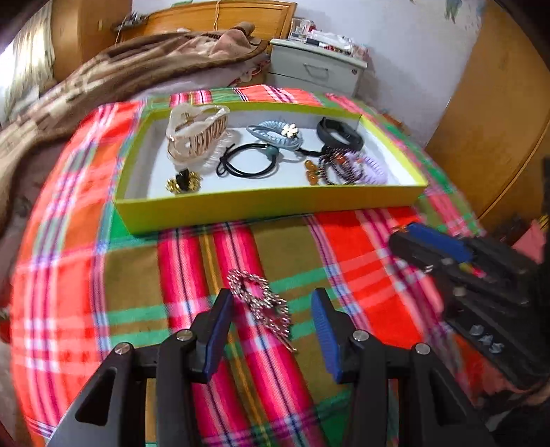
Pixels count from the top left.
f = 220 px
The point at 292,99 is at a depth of 318 mm.
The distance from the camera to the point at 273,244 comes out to 148 mm.
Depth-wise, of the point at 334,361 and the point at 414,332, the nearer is the point at 334,361.
